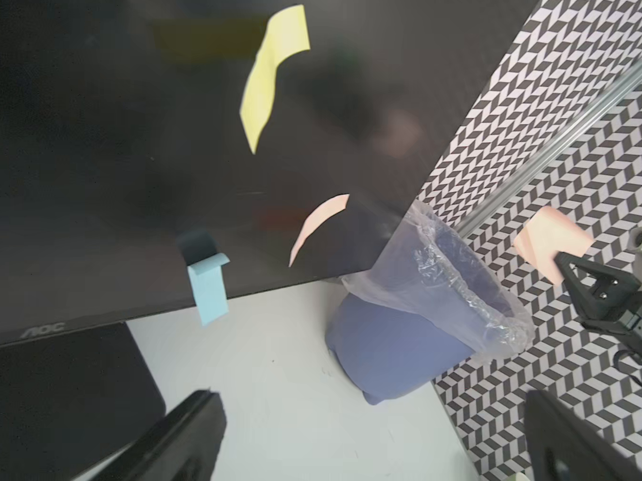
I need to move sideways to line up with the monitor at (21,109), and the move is 4.2 inches left.
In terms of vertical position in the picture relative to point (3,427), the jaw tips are further up.
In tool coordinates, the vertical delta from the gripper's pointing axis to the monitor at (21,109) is 2.7 inches up.
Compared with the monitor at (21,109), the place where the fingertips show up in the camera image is lower.
